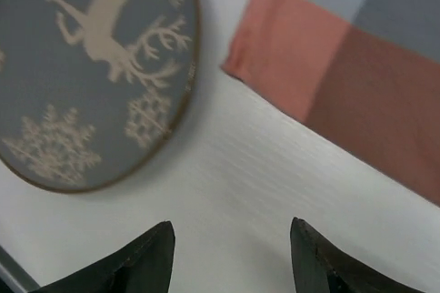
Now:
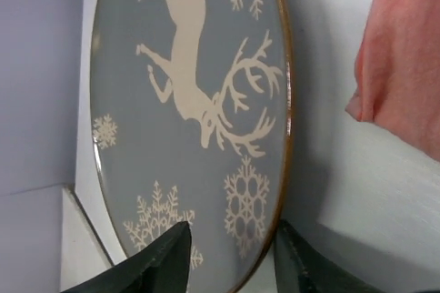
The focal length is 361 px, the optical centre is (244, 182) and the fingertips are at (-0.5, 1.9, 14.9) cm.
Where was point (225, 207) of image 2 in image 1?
[127, 120]
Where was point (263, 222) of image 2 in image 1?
[163, 125]
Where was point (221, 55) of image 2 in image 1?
[139, 21]
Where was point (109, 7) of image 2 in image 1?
out of view
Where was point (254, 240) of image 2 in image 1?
[153, 136]
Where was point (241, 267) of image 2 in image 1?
[140, 153]
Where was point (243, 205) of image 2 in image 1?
[146, 117]
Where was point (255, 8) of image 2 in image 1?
[176, 1]
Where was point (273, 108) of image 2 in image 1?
[180, 59]
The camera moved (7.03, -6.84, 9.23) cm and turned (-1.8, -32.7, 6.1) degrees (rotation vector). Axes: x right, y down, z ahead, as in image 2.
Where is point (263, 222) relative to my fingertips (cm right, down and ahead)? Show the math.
In image 1: (163, 125)
Lens distortion: small
With the camera's turn undone = (163, 125) rotated by (1.8, 32.7, -6.1) degrees = (369, 109)
Parallax in y = 109 - 222 = -113 px
Pixels from centre = 109 - 182 = -73 px
Depth = (focal length · move down - pixels from centre · move ahead) / parallax = (361 · (-6.84) - (-73) · 9.23) / (-113) = (-2469.24 - (-673.79)) / (-113) = -1795.45 / (-113) = 15.9 cm
Right of the camera = (x - centre x) · depth / focal length = (263 - 244) · 15.9 / 361 = 0.8 cm
Down from the camera = (y - centre y) · depth / focal length = (222 - 182) · 15.9 / 361 = 1.8 cm
From the fingertips = (right, down, depth) - fingertips = (0.8, 1.8, 15.9) - (-0.5, 1.9, 14.9) = (1.3, -0.1, 1.0) cm
Between the fingers? maybe
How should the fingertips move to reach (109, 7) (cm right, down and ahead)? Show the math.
In image 1: out of view, so can't triangulate
Depth ≈ 24.8 cm
Right of the camera ≈ -9.4 cm
Down from the camera ≈ -12.2 cm
From the fingertips = (right, down, depth) - fingertips = (-9.4, -12.2, 24.8) - (-0.5, 1.9, 14.9) = (-8.9, -14.1, 9.9) cm
Between the fingers? no
